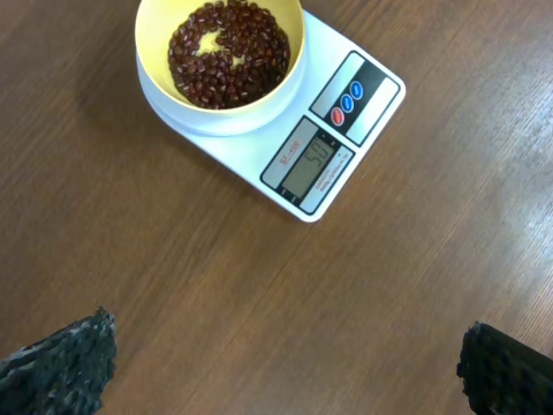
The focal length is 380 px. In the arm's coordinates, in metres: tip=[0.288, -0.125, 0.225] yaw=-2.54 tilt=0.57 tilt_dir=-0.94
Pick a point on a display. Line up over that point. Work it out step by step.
Display: at (312, 161)
Spot straight below the gripper: (298, 277)
Offset right in the image ≈ 0.013 m
Offset up in the image ≈ 0.098 m
Image right, in the arm's axes = (cos(yaw), sin(yaw)) = (cos(-2.54), sin(-2.54)) = (-0.824, -0.566)
Image up, in the arm's axes = (-sin(yaw), cos(yaw)) = (0.566, -0.824)
Move = offset right * image right + offset up * image up = 0.013 * (-0.824, -0.566) + 0.098 * (0.566, -0.824) = (0.045, -0.088) m
New position = tip + move = (0.288, -0.125) + (0.045, -0.088) = (0.333, -0.213) m
Distance to move = sqrt(0.045^2 + (-0.088)^2) = 0.099 m
Lined up before moving (within 0.02 m)? 0.099 >= 0.02, so no
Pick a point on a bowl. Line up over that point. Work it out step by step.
Bowl: at (159, 29)
Spot straight below the gripper: (298, 277)
Offset right in the image ≈ -0.106 m
Offset up in the image ≈ 0.189 m
Image right, in the arm's axes = (cos(yaw), sin(yaw)) = (cos(-2.54), sin(-2.54)) = (-0.824, -0.566)
Image up, in the arm's axes = (-sin(yaw), cos(yaw)) = (0.566, -0.824)
Move = offset right * image right + offset up * image up = -0.106 * (-0.824, -0.566) + 0.189 * (0.566, -0.824) = (0.194, -0.096) m
New position = tip + move = (0.288, -0.125) + (0.194, -0.096) = (0.482, -0.221) m
Distance to move = sqrt(0.194^2 + (-0.096)^2) = 0.216 m
Lined up before moving (within 0.02 m)? 0.216 >= 0.02, so no
